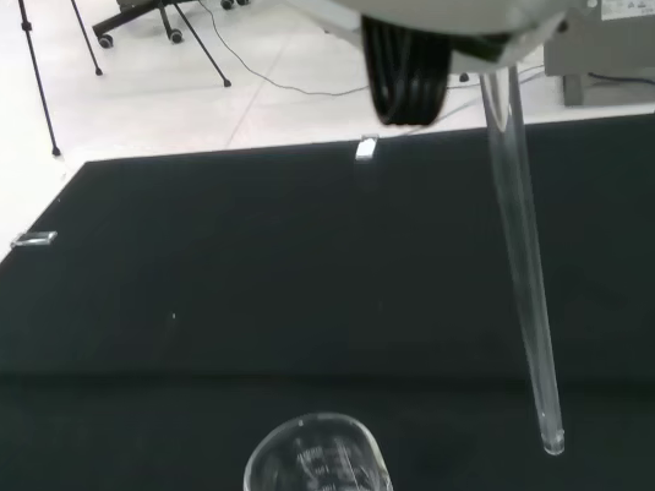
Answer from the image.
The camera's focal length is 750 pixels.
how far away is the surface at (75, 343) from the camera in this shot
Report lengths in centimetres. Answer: The camera sees the surface at (75, 343) at a depth of 63.2 centimetres.
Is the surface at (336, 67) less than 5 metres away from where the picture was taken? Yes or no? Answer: yes
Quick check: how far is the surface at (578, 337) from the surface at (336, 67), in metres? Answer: The surface at (336, 67) lies at a distance from the surface at (578, 337) of about 2.321 metres.
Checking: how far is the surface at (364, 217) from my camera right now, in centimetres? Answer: The camera is separated from the surface at (364, 217) by 68.9 centimetres.
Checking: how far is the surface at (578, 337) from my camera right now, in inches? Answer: The surface at (578, 337) appears at a camera distance of 20.3 inches.
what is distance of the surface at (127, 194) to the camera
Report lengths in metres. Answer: Measured from the camera, the surface at (127, 194) is 0.819 metres away.
